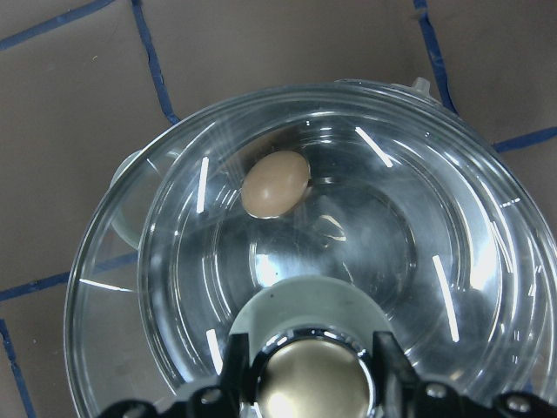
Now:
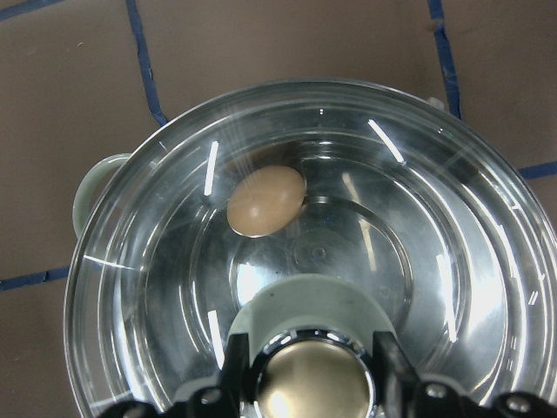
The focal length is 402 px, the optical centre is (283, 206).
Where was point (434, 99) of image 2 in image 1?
[421, 79]
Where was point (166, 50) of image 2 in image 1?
[174, 56]
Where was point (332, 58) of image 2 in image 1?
[326, 52]
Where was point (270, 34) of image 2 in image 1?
[268, 34]
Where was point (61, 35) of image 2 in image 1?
[77, 50]
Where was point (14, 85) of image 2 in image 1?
[37, 100]
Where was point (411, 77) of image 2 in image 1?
[401, 63]
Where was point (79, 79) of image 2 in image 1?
[96, 90]
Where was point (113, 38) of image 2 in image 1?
[125, 50]
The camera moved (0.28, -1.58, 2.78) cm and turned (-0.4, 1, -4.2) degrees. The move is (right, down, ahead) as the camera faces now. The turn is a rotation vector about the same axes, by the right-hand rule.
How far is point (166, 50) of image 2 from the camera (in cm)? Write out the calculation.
Match in image 1: (174, 56)
Lens distortion: small
With the camera's turn undone = (174, 56) rotated by (0.4, -1, 4.2) degrees = (178, 44)
Disparity in x = 178 - 166 = 12 px
Pixels from centre = 178 - 283 = -105 px
Depth = (focal length × move right - pixels from centre × move ahead) / disparity = (402 × 0.28 - (-105) × 2.78) / 12 = (112.56 - (-291.9)) / 12 = 404.46 / 12 = 33.7 cm
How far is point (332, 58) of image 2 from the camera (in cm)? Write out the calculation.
Match in image 1: (326, 52)
Lens distortion: small
With the camera's turn undone = (326, 52) rotated by (0.4, -1, 4.2) degrees = (330, 52)
Disparity in y = 52 - 58 = -6 px, too small to triangulate
Depth by eye ≈ 32.5 cm
